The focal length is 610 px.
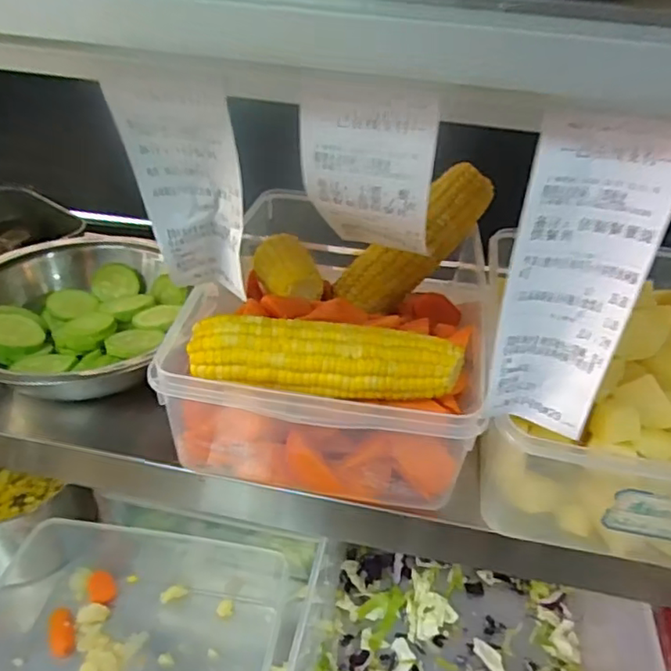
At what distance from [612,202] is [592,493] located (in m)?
0.209

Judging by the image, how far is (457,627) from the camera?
62.1 cm

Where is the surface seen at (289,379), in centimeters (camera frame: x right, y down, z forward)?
(-2.8, 2.7, 37.4)

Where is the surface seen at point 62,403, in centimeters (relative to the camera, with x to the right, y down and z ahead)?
(-21.5, 5.3, 47.7)

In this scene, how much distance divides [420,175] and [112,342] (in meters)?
0.284

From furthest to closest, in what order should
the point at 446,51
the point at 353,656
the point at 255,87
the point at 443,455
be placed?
the point at 353,656 → the point at 443,455 → the point at 255,87 → the point at 446,51

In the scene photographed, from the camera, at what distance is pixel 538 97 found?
0.218 meters

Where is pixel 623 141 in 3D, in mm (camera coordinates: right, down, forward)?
(107, -72, 224)

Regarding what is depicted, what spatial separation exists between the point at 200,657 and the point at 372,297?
39.1 cm

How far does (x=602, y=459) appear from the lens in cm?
38.0

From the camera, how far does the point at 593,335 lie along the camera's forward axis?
0.274 meters

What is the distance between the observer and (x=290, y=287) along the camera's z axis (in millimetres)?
491

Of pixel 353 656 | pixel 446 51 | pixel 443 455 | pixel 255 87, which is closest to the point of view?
pixel 446 51

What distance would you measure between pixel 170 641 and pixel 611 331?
0.535 metres

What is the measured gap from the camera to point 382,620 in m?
0.617

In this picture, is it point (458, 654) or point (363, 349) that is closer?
point (363, 349)

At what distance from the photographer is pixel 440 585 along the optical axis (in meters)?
0.653

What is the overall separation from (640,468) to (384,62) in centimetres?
29.4

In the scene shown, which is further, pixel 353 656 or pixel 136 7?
pixel 353 656

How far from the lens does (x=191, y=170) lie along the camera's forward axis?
28.8 centimetres

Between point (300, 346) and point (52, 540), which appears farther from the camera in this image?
point (52, 540)

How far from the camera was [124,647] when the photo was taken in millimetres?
591

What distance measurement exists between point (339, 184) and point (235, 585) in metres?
0.532
